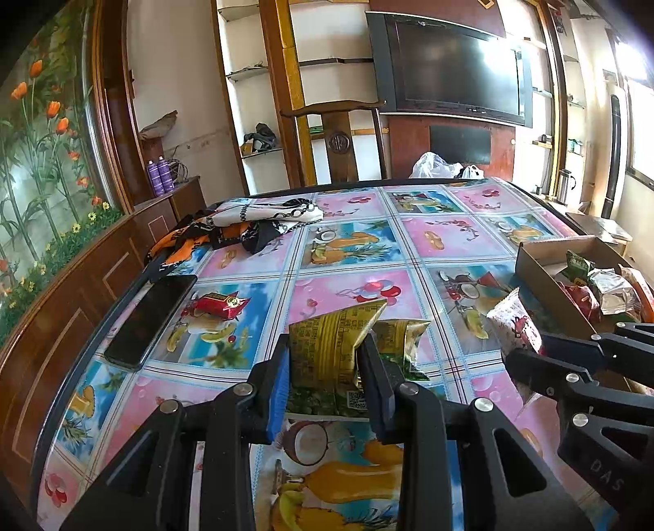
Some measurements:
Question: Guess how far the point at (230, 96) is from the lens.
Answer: The distance between the lens and the point at (230, 96) is 1.053 m.

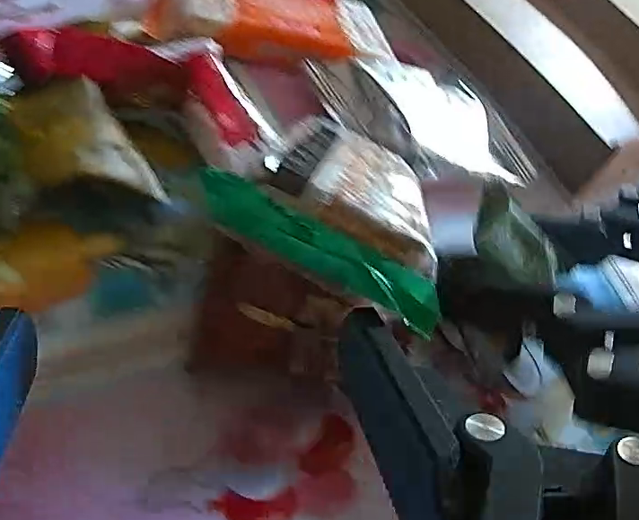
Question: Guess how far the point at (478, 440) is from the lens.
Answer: The distance between the lens and the point at (478, 440) is 0.080 m.

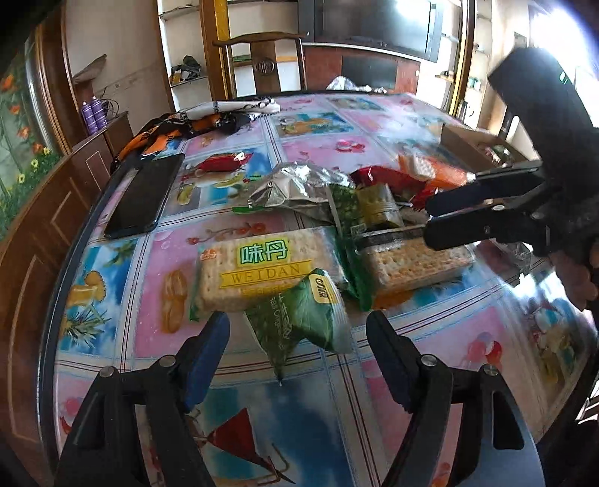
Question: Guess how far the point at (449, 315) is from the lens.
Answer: The distance between the lens and the point at (449, 315) is 0.136 m.

